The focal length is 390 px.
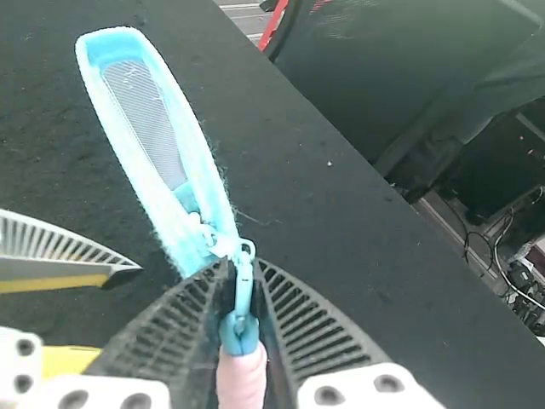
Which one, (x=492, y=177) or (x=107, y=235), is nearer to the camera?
(x=107, y=235)

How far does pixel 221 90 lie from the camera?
1.538ft

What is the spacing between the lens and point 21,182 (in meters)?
0.32

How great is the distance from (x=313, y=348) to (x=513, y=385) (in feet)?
1.35

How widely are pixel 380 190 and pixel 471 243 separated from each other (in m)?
1.37

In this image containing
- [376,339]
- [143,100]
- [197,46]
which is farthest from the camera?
[197,46]

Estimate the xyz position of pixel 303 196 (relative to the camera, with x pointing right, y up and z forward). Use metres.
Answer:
(0.040, 0.003, 0.423)

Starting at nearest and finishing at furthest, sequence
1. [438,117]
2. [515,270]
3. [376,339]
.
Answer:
[376,339], [438,117], [515,270]

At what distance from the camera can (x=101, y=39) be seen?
0.14 meters

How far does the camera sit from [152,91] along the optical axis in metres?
0.15

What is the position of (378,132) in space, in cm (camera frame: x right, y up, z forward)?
(25.8, 15.4, 89.6)

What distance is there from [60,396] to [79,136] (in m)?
0.34

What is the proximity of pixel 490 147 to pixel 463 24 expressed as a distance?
1124 millimetres

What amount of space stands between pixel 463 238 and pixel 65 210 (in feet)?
5.42

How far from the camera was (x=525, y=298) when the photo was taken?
4.714 ft

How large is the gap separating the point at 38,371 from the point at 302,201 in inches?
12.92

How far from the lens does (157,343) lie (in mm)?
87

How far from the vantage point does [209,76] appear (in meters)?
0.48

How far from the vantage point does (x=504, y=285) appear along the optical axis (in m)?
1.53

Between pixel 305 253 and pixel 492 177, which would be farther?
pixel 492 177

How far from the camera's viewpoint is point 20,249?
0.15m

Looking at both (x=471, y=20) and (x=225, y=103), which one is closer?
(x=225, y=103)

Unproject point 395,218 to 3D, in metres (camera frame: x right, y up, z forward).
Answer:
(0.151, -0.023, 0.455)
